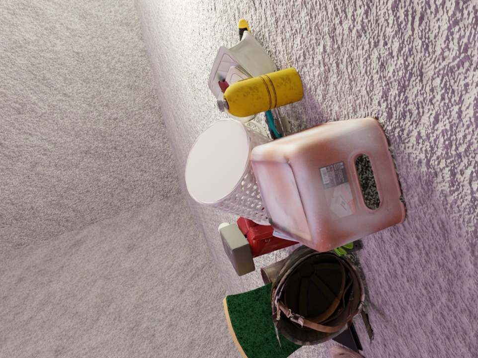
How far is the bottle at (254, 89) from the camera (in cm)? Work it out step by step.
Edges: (217, 106), (301, 81)
Physical span ≈ 17.3 cm
Span in pixels = √((301 - 217)² + (106 - 81)²) = 88 px
Focal length ≈ 460 px
Depth = focal length · physical span / span in pixels = 460 · 17.3 / 88 = 90.4 cm
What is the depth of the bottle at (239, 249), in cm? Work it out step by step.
Edges: (226, 222), (247, 273)
Physical span ≈ 14.1 cm
Span in pixels = √((247 - 226)² + (273 - 222)²) = 55 px
Depth = focal length · physical span / span in pixels = 460 · 14.1 / 55 = 117.9 cm
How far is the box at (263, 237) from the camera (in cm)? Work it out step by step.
Edges: (236, 223), (297, 242)
Physical span ≈ 16.1 cm
Span in pixels = √((297 - 236)² + (242 - 223)²) = 64 px
Depth = focal length · physical span / span in pixels = 460 · 16.1 / 64 = 115.7 cm
